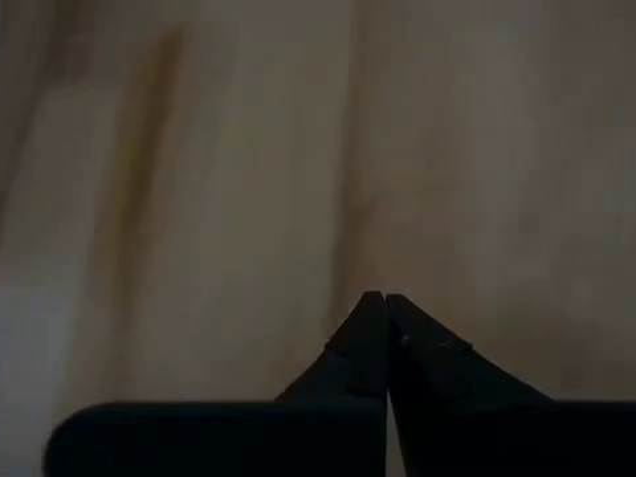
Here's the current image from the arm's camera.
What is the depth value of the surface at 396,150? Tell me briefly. Approximately 15 centimetres.
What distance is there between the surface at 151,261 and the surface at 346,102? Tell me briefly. 9 centimetres or so.
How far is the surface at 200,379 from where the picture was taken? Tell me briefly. Approximately 14 centimetres.
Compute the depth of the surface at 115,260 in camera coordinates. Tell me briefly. 16 centimetres.
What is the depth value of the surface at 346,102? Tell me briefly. Roughly 15 centimetres.
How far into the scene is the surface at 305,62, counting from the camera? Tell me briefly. 16 centimetres, roughly.
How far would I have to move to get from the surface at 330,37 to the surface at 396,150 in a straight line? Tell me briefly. approx 5 centimetres
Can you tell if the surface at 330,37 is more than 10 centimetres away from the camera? yep
